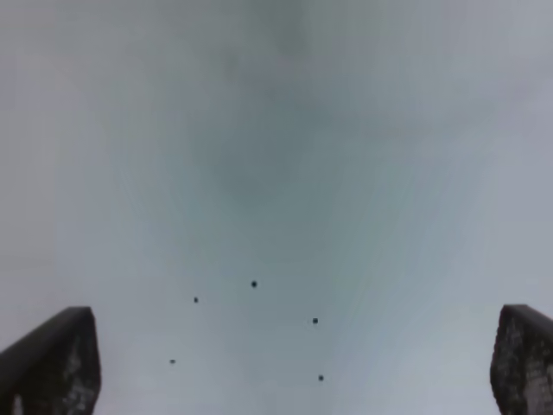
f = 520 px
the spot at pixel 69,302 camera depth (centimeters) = 25
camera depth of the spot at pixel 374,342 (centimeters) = 24
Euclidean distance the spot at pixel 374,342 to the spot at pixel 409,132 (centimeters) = 10
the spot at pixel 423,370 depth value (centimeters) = 24
